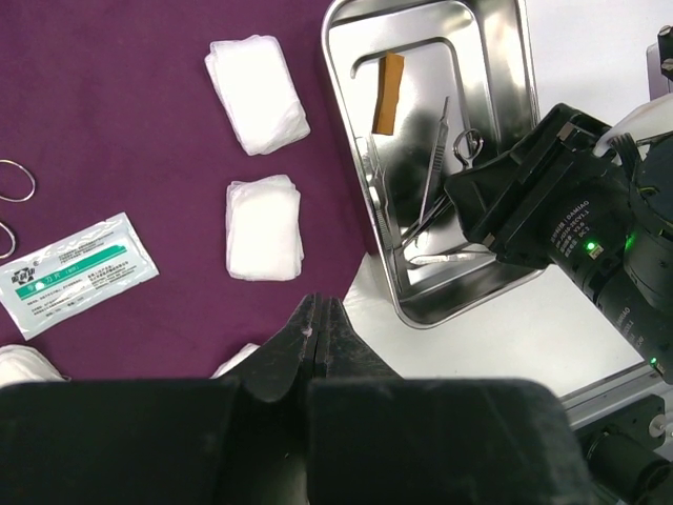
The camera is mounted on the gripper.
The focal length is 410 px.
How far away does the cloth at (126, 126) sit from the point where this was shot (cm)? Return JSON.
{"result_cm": 26.7}
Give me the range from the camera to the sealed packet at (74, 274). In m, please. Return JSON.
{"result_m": 0.271}
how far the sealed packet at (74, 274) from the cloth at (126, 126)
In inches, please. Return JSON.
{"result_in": 4.1}
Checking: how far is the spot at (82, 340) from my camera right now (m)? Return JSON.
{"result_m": 0.282}
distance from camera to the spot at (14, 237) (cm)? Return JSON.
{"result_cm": 25.9}
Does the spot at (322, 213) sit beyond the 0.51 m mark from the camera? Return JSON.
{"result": false}
